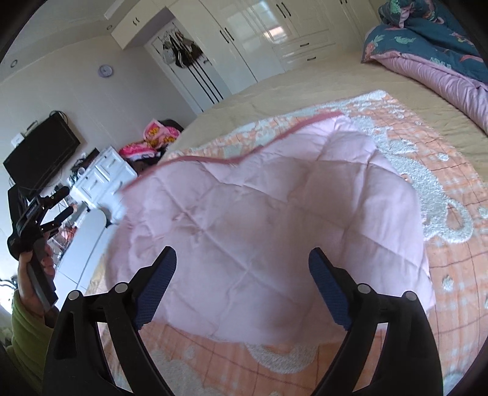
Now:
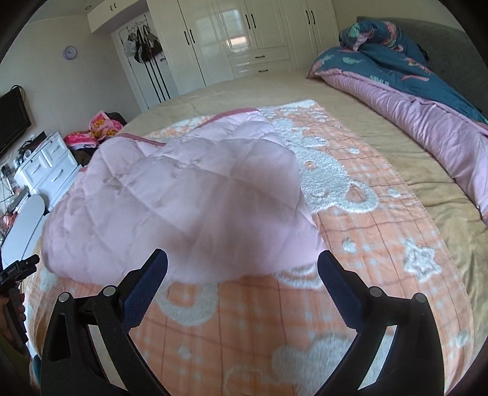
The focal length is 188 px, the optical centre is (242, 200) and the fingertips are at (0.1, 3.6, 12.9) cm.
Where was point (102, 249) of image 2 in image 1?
[185, 308]
